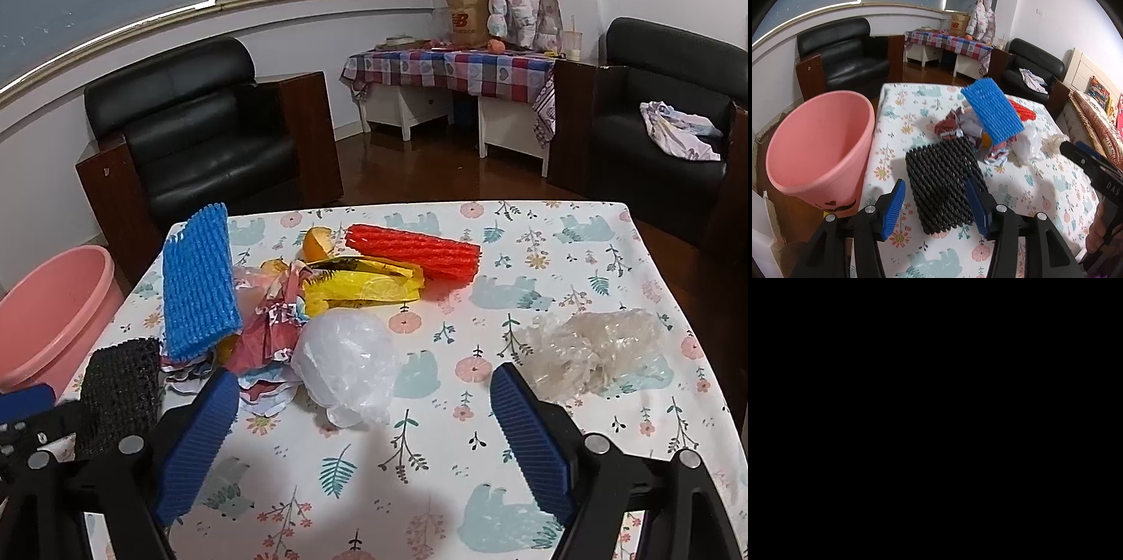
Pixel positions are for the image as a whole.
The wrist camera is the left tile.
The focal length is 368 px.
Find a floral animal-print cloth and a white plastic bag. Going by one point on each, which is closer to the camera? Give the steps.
Floral animal-print cloth: at (423, 502), depth ≈ 15.2 cm
White plastic bag: at (345, 360), depth ≈ 17.7 cm
Comparison: 15.2 < 17.7
Closer: floral animal-print cloth
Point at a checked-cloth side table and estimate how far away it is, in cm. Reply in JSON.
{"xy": [446, 63], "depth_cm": 148.3}
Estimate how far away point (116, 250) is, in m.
0.973
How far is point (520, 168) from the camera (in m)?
1.555
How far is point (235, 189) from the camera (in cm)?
113.2
